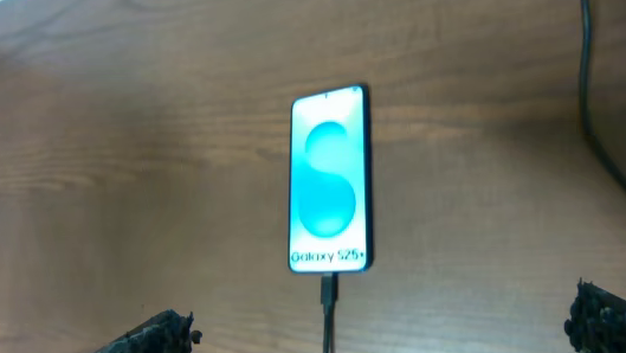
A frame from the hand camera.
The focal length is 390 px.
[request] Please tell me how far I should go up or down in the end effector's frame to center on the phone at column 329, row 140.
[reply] 25 mm down
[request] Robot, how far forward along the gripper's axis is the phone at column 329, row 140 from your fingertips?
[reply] ~250 mm
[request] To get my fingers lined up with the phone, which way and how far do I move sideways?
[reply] 32 mm left
